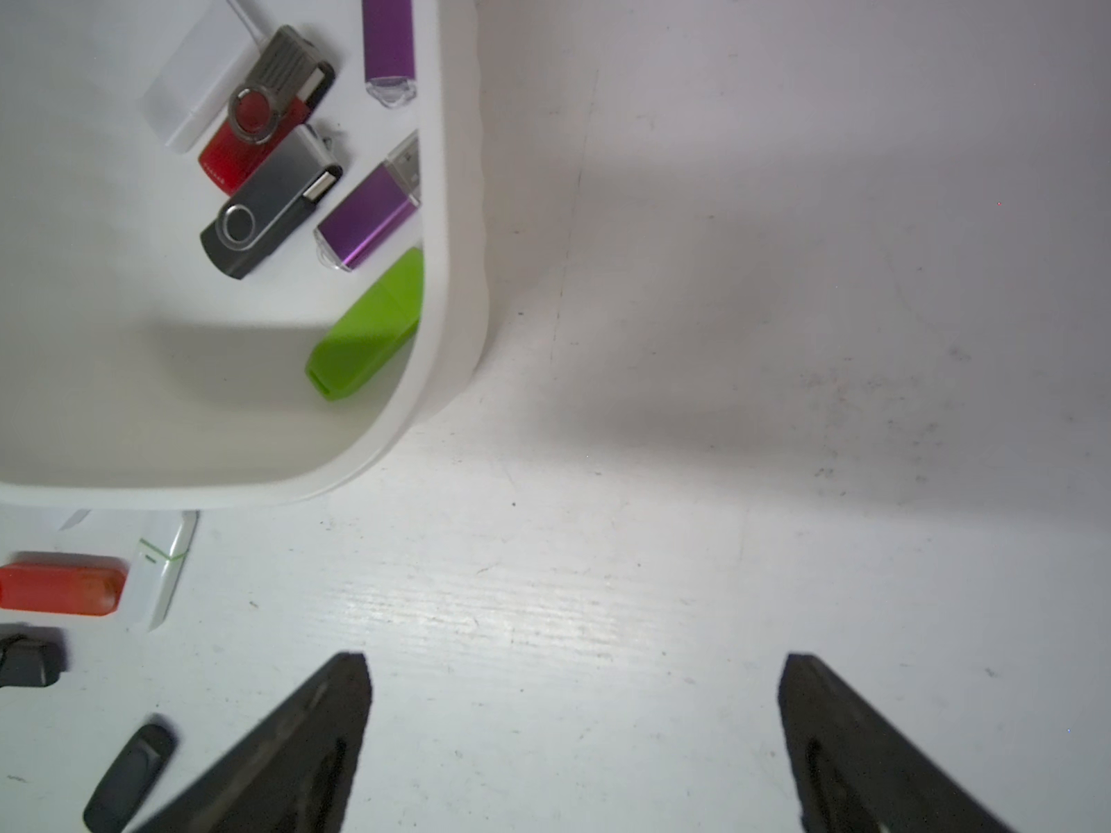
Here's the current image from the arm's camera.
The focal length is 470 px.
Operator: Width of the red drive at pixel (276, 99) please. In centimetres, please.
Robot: Approx. 2.3 centimetres.
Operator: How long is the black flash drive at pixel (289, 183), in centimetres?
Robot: Approx. 5.6 centimetres.
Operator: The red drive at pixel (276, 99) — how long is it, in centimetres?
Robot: Approx. 5.5 centimetres.
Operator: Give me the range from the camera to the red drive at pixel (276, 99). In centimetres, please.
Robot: Approx. 15.8 centimetres.
